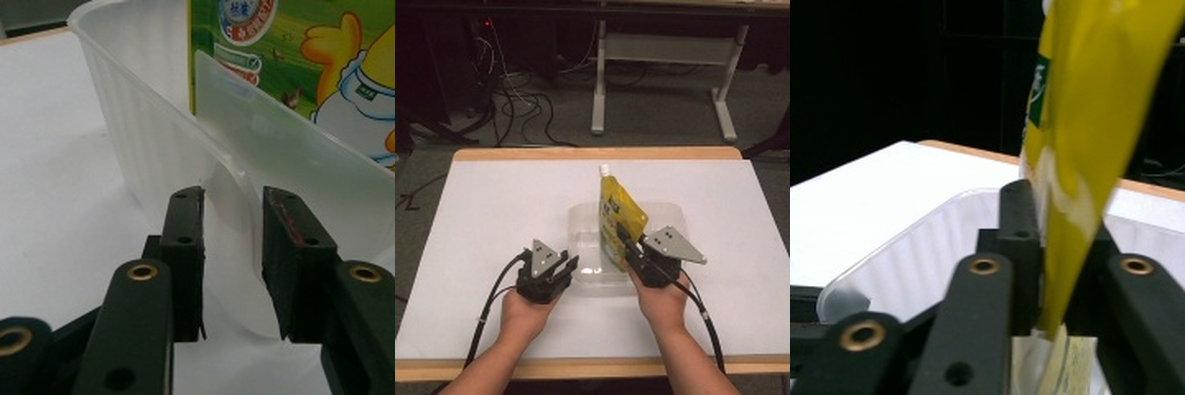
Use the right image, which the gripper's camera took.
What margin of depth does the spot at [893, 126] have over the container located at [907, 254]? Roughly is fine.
Roughly 1.26 m.
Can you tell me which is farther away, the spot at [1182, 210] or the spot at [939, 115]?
The spot at [939, 115].
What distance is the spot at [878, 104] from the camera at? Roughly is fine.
Roughly 1.38 m.
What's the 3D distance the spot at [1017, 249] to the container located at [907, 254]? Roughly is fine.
Roughly 0.13 m.
